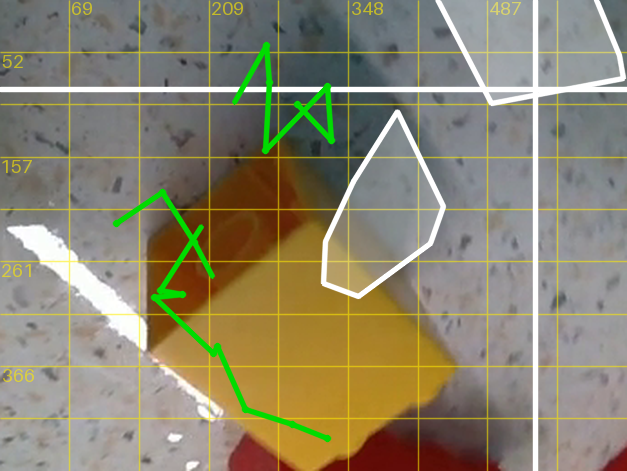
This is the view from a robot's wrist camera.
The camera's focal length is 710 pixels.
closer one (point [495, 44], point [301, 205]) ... Point [301, 205].
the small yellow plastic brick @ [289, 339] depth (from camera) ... 102 mm.
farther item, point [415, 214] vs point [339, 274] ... Point [415, 214].
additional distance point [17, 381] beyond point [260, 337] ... 33 mm.
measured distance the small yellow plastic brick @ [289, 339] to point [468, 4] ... 61 mm.
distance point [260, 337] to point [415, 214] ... 46 mm.
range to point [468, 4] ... 117 mm.
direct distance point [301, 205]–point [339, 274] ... 11 mm.
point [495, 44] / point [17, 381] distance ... 108 mm.
